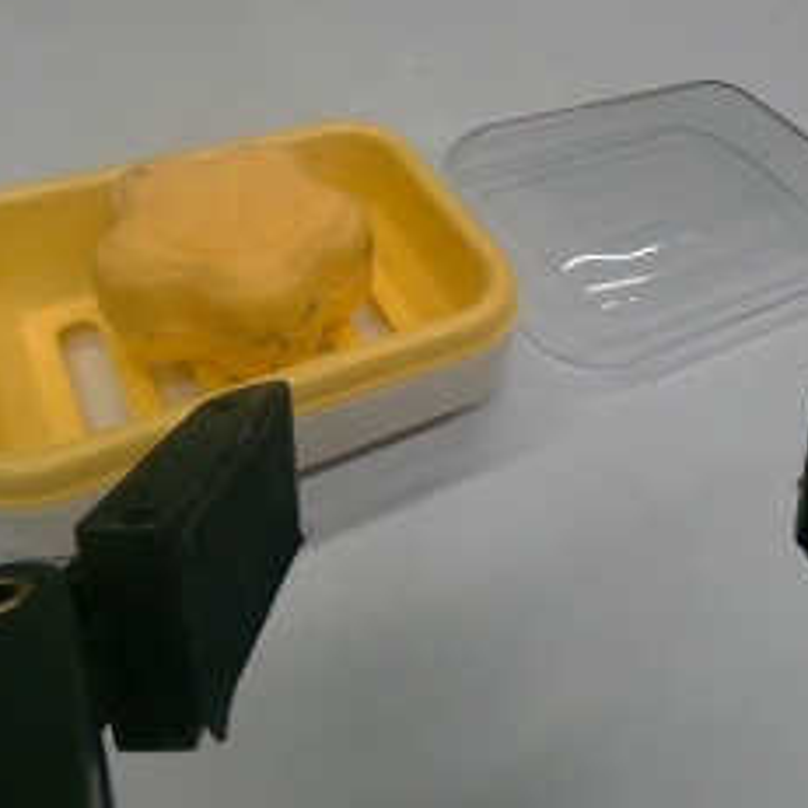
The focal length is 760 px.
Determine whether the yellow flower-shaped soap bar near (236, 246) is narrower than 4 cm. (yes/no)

No

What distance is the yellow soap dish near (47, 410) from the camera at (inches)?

7 in

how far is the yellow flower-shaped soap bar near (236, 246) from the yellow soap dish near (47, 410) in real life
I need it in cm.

6 cm

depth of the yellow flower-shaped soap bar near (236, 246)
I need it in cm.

17 cm

